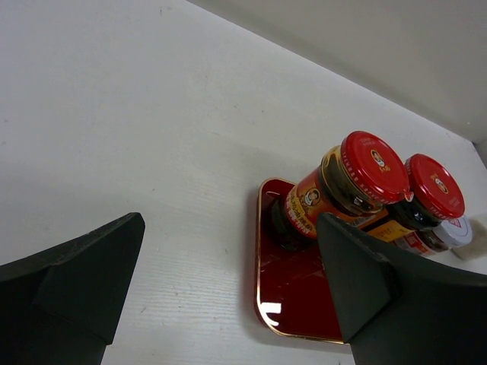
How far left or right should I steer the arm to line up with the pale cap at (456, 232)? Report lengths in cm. Right by 23.7 cm.
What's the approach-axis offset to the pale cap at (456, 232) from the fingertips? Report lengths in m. 0.078 m.
